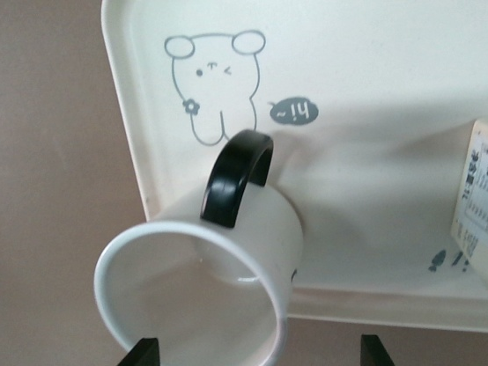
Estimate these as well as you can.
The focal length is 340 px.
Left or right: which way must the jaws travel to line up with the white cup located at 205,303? Left
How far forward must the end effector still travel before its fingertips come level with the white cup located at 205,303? 5.9 cm
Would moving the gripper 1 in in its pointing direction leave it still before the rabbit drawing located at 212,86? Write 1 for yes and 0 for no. 1
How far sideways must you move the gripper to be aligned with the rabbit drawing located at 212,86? Left 3.1 cm
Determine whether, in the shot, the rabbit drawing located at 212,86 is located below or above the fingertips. Above
